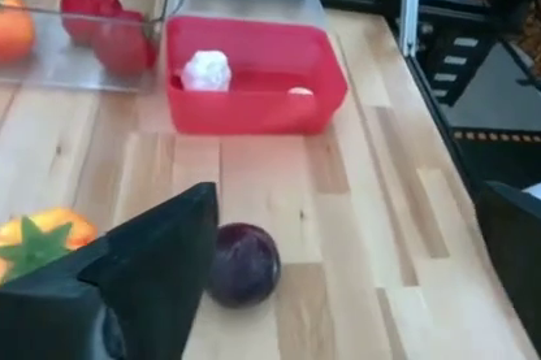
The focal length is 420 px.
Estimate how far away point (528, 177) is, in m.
1.822
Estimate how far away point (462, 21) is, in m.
0.742
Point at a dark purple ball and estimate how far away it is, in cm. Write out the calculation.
Position in the image: (246, 260)
Edges: (239, 307), (253, 227)
Size in pixels = √((253 - 239)² + (307 - 227)²) = 81 px
Actual size ≈ 5.8 cm
Distance from the camera = focal length × actual size / size in pixels = 420 × 5.8 / 81 = 30.1 cm
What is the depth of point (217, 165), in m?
0.417
